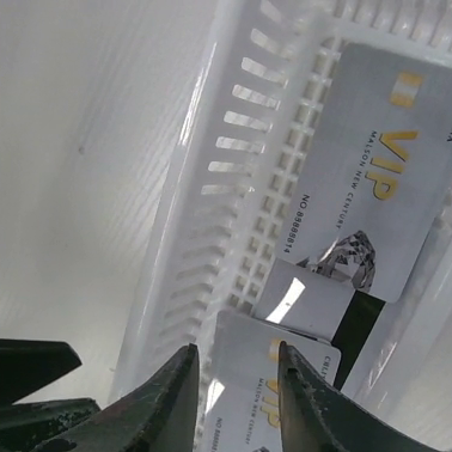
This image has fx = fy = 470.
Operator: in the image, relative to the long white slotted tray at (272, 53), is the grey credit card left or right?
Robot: right
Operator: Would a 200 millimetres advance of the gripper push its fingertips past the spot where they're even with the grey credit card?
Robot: yes
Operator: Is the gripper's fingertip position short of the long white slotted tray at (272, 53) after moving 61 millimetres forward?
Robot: yes
